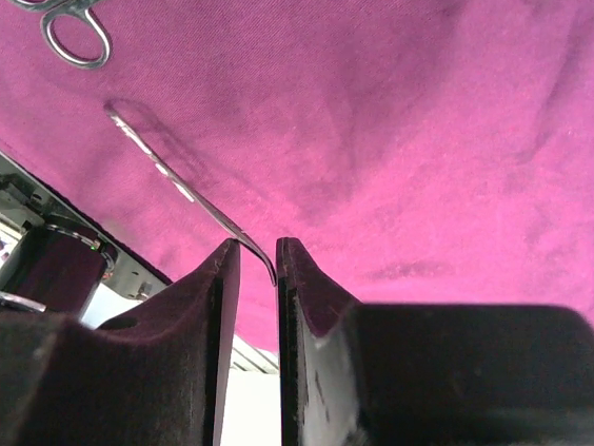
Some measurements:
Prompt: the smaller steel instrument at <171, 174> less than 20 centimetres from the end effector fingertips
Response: yes

